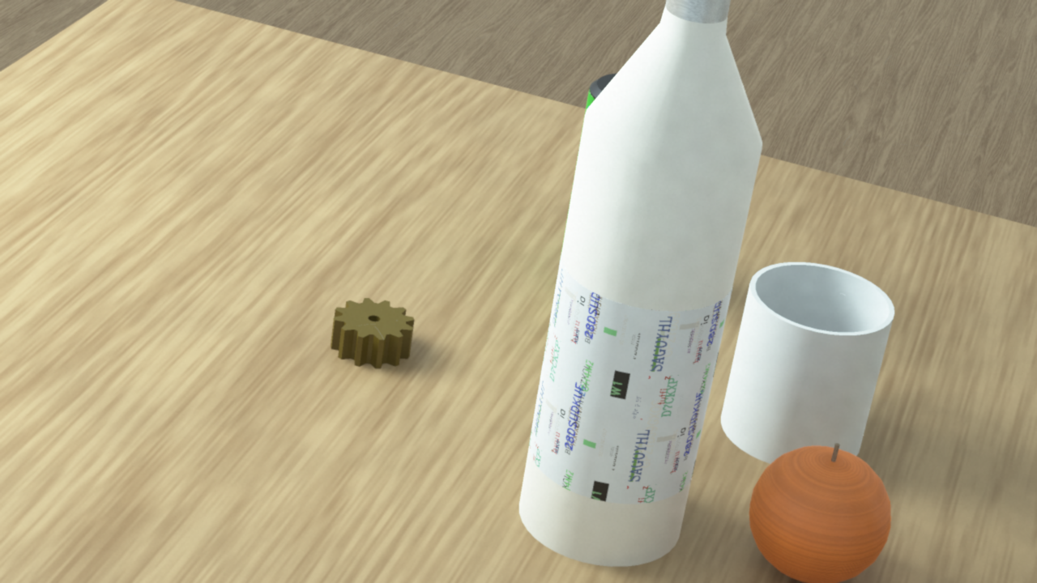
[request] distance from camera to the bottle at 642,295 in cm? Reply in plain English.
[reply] I'd estimate 108 centimetres.
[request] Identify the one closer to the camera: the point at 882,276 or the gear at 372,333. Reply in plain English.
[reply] Pretty sure it's the gear at 372,333.
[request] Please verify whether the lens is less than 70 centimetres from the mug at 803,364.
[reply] No.
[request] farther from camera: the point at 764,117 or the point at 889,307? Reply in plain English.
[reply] The point at 764,117 is the farther one.
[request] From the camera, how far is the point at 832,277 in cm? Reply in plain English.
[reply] It's roughly 130 centimetres from the lens.
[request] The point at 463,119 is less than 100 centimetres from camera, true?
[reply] No.
